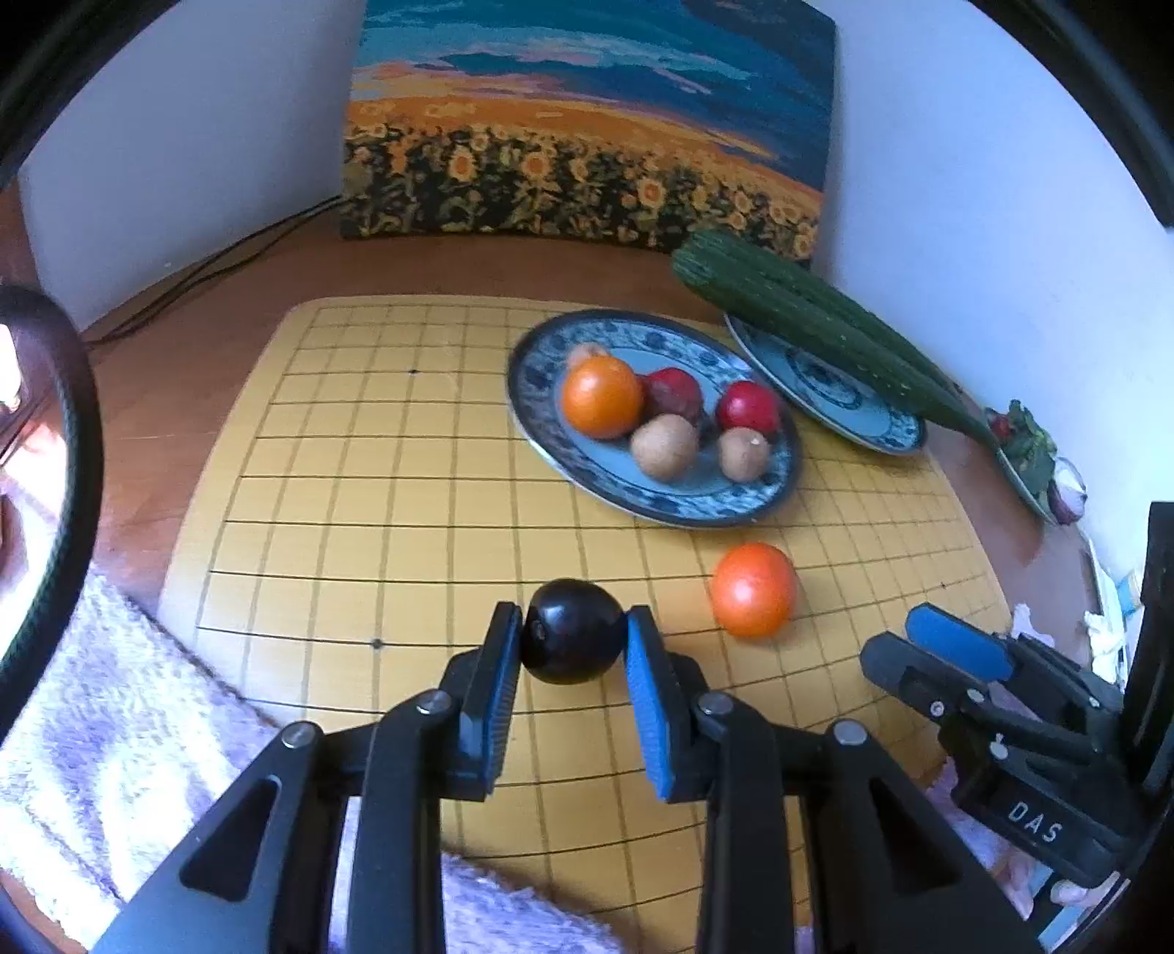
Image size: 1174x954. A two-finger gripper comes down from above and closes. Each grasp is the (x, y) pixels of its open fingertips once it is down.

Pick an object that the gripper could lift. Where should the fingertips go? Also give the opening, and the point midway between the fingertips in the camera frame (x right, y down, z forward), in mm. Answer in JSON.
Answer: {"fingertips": [[656, 609], [812, 602]], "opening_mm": 69, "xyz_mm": [63, 39, 149]}

